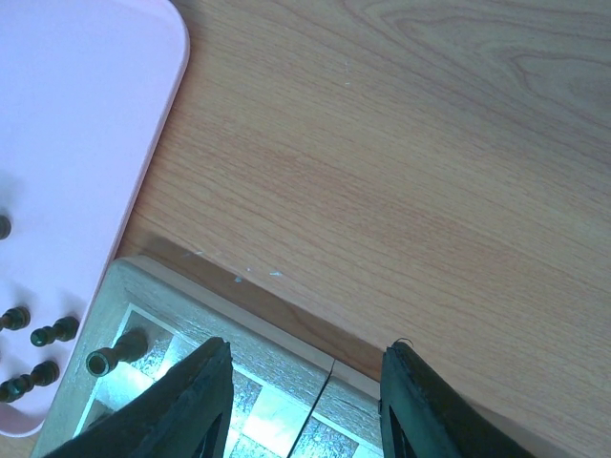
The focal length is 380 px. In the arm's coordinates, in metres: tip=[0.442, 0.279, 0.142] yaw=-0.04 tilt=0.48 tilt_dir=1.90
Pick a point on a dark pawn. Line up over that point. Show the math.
Dark pawn: pixel (62, 331)
Going straight down, the gripper lands at: (351, 286)
Offset right in the image ≈ -0.185 m
Offset up in the image ≈ -0.035 m
Image right, in the arm's axes = (cos(yaw), sin(yaw)) = (cos(-0.04), sin(-0.04)) = (0.999, -0.040)
Image up, in the arm's axes = (-sin(yaw), cos(yaw)) = (0.040, 0.999)
Move = offset right * image right + offset up * image up = -0.185 * (0.999, -0.040) + (-0.035) * (0.040, 0.999) = (-0.186, -0.028) m
Goal = tip + move = (0.442, 0.279) + (-0.186, -0.028) = (0.256, 0.251) m
Length of the move = sqrt((-0.186)^2 + (-0.028)^2) = 0.188 m
Lined up before moving (within 0.02 m)? 0.188 >= 0.02, so no
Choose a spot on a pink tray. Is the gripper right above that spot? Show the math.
Pink tray: pixel (94, 67)
Going straight down, the gripper lands at: (351, 286)
Offset right in the image ≈ -0.169 m
Offset up in the image ≈ 0.138 m
Image right, in the arm's axes = (cos(yaw), sin(yaw)) = (cos(-0.04), sin(-0.04)) = (0.999, -0.040)
Image up, in the arm's axes = (-sin(yaw), cos(yaw)) = (0.040, 0.999)
Move = offset right * image right + offset up * image up = -0.169 * (0.999, -0.040) + 0.138 * (0.040, 0.999) = (-0.163, 0.145) m
Goal = tip + move = (0.442, 0.279) + (-0.163, 0.145) = (0.279, 0.424) m
Length of the move = sqrt((-0.163)^2 + 0.145^2) = 0.218 m
Lined up (within 0.02 m)? 0.218 >= 0.02, so no
